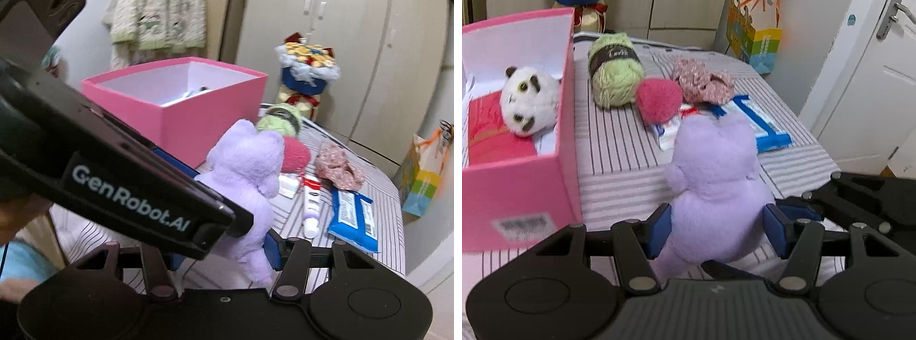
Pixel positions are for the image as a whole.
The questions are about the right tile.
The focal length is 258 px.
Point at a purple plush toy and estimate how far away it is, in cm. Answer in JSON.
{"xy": [713, 185], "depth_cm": 14.7}
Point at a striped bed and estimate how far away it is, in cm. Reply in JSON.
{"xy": [617, 151], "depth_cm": 27.8}
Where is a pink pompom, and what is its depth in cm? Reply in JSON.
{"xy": [658, 102], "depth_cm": 28.5}
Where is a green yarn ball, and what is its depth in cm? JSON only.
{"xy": [615, 73], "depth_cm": 28.8}
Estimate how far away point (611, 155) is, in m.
0.270
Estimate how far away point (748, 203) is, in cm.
14.8
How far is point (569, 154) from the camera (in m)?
0.179
